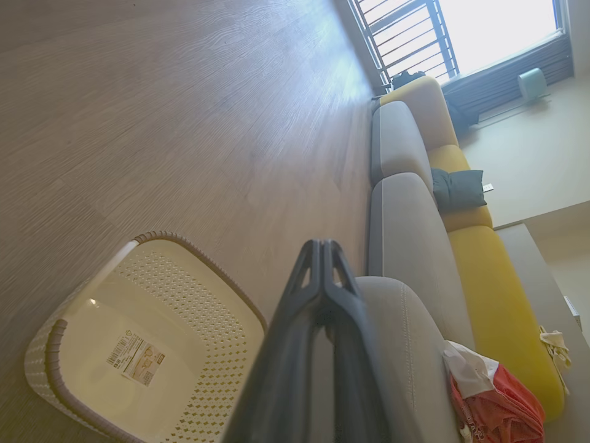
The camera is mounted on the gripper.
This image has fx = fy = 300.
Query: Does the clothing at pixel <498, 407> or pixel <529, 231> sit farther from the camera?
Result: pixel <529, 231>
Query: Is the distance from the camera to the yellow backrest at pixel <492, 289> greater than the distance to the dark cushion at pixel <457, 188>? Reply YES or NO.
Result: NO
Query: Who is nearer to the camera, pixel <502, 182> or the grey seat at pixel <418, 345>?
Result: the grey seat at pixel <418, 345>
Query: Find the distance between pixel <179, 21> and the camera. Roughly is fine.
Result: 82 cm
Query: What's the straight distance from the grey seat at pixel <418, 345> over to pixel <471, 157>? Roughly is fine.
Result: 263 cm
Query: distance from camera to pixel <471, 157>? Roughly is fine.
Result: 265 cm
